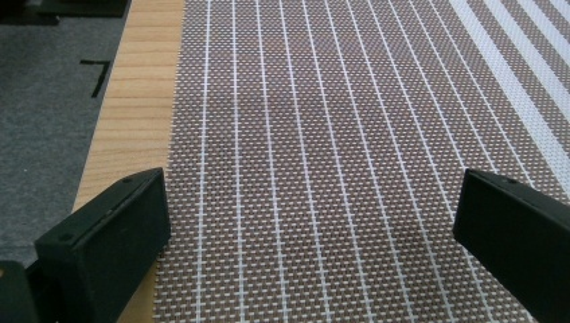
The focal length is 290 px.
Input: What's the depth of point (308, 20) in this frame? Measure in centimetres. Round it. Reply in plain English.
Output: Looking through the camera, point (308, 20) is about 15 cm away.
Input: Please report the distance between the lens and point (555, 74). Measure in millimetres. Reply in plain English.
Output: The camera sees point (555, 74) at a depth of 149 mm.
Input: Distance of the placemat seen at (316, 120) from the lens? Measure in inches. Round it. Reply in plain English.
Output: Measured from the camera, the placemat seen at (316, 120) is 5 in away.
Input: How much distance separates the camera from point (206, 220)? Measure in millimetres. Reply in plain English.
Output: In camera coordinates, point (206, 220) has a depth of 99 mm.
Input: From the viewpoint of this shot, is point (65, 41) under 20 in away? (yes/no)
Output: No
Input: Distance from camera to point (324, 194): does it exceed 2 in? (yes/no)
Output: Yes
